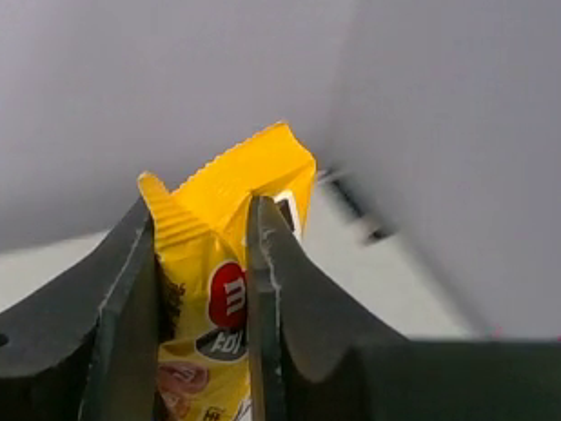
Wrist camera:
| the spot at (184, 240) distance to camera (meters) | 0.127 |
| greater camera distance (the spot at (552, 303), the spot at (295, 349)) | spot at (552, 303) |
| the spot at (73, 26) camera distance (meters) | 0.644 |
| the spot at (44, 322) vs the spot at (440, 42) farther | spot at (440, 42) |
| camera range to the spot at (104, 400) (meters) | 0.071 |
